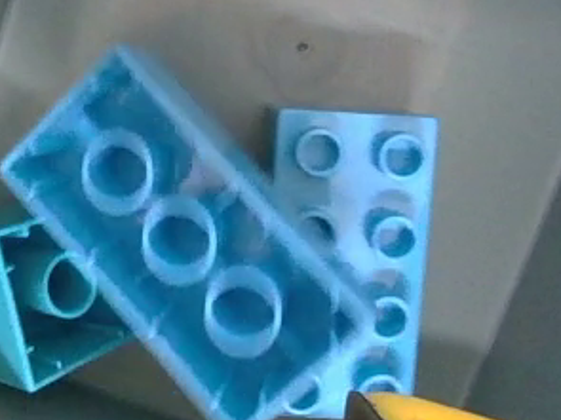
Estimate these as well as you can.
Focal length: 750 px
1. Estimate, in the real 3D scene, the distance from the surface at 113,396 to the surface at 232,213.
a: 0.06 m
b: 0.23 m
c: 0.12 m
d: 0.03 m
a
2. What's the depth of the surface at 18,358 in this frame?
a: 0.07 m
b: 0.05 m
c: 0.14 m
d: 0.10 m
c
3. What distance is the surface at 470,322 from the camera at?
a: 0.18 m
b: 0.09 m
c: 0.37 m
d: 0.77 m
a
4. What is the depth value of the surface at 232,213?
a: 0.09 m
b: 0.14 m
b
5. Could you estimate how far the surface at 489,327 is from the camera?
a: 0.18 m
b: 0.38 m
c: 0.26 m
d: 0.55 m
a
